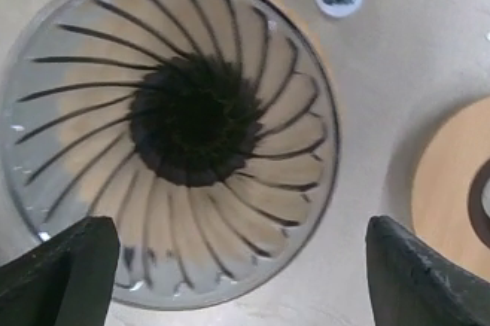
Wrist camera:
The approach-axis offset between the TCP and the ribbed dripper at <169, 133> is 8.4 centimetres.
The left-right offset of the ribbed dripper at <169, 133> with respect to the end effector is 3.3 centimetres to the left.
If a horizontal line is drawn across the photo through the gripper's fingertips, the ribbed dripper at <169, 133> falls above it.
